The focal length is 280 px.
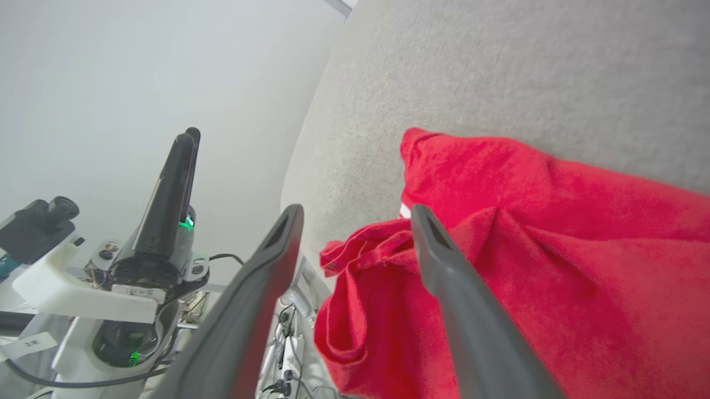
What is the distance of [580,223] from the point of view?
0.13 m

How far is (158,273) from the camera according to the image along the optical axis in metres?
0.20

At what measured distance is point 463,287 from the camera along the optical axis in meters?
0.07

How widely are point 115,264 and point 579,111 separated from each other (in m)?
0.31

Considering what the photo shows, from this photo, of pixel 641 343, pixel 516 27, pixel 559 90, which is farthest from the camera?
pixel 516 27

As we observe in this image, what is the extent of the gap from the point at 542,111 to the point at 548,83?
18 millimetres

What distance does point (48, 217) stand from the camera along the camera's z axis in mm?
183

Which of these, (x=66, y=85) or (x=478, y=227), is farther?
(x=66, y=85)

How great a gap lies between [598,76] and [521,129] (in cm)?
4.4

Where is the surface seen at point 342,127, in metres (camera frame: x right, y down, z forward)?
(-0.015, -0.093, 0.350)

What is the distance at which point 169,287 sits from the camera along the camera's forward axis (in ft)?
0.68

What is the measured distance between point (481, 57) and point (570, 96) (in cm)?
8.0

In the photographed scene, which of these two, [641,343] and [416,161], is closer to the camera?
[641,343]

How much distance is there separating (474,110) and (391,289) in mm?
140

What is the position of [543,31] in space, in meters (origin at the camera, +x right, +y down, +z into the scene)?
(0.123, -0.110, 0.173)

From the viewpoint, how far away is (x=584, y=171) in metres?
0.13

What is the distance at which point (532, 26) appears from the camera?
18.0 cm

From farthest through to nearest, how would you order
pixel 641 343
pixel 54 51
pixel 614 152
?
pixel 54 51 → pixel 614 152 → pixel 641 343

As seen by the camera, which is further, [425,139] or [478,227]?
[425,139]

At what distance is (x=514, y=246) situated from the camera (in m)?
0.15

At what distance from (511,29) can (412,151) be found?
111 mm

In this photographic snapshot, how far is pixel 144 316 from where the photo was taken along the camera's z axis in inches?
7.48

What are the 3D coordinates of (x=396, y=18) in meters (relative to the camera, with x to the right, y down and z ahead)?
(0.052, -0.229, 0.340)
